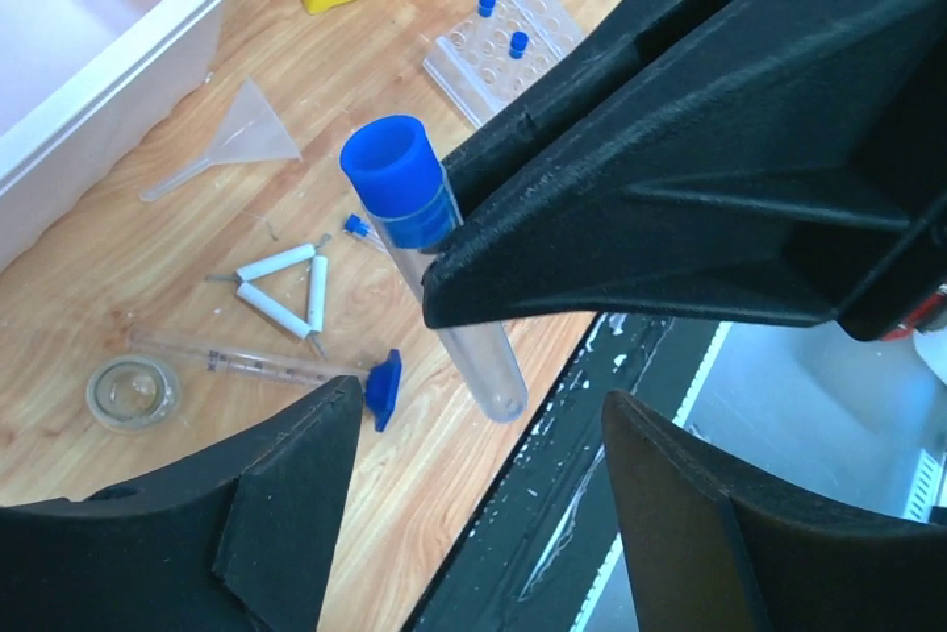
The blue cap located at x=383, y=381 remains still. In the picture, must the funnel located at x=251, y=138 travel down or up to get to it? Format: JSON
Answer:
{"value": "down"}
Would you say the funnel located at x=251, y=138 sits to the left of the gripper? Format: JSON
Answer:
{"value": true}
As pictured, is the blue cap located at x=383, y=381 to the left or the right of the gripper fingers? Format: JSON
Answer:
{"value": "left"}
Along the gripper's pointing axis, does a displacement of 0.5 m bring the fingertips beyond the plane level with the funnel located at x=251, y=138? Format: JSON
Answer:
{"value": true}
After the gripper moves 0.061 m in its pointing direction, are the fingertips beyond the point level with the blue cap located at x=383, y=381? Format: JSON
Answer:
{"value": false}
